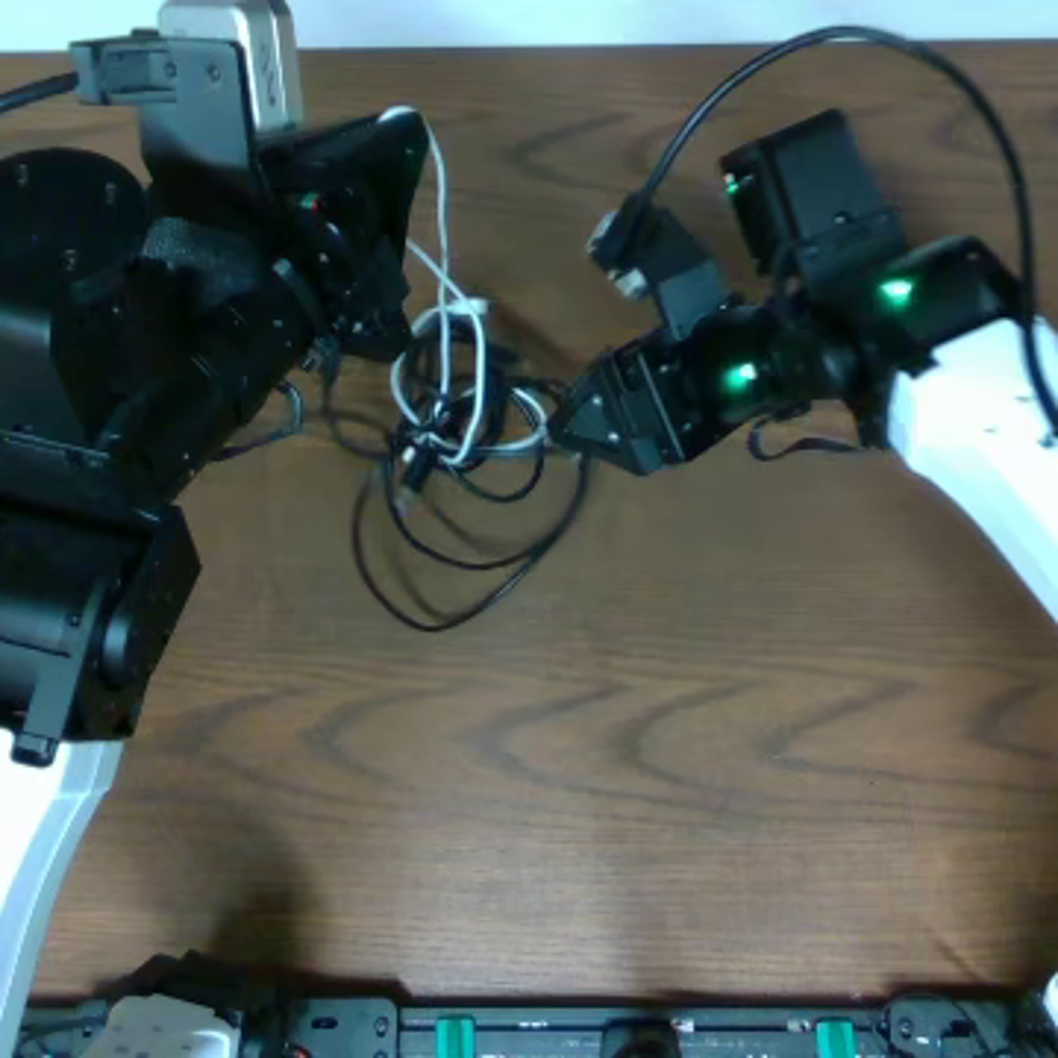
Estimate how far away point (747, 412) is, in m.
0.685
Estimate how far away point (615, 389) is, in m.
0.691
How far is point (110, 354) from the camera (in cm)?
39.3
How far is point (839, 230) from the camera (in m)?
0.601
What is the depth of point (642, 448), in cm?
69.9
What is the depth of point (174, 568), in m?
0.429
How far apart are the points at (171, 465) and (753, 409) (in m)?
0.333
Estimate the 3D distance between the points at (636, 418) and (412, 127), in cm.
21.2
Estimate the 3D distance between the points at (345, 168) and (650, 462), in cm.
27.1
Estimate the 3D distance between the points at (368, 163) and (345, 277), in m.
0.058
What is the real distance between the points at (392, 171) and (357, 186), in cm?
8.6
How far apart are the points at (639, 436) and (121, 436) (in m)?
0.326
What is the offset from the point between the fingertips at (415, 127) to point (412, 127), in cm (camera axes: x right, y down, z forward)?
0.0, 0.4, -1.2
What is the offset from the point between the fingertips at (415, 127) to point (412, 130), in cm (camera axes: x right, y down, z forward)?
0.0, 0.5, -1.2
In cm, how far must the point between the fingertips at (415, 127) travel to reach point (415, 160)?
1.7
